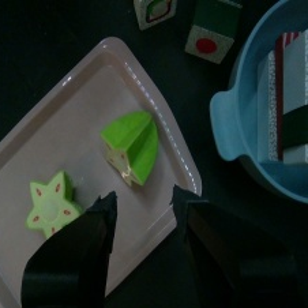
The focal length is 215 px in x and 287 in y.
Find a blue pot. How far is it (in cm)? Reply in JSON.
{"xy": [225, 126], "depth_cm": 15.3}
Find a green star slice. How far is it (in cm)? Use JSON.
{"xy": [52, 205], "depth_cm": 17.4}
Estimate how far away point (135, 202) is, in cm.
20.1
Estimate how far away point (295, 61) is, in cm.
15.1
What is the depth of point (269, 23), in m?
0.16
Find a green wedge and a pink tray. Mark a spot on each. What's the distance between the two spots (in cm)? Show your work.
Green wedge: at (134, 143), depth: about 16.8 cm
Pink tray: at (14, 273), depth: about 20.3 cm
Difference in the image plane: about 14.5 cm
Depth difference = 20.3 - 16.8 = 3.5 cm
Straight-line distance = sqrt(difference in the image plane^2 + depth difference^2) = sqrt(14.5^2 + 3.5^2) = 14.9 cm
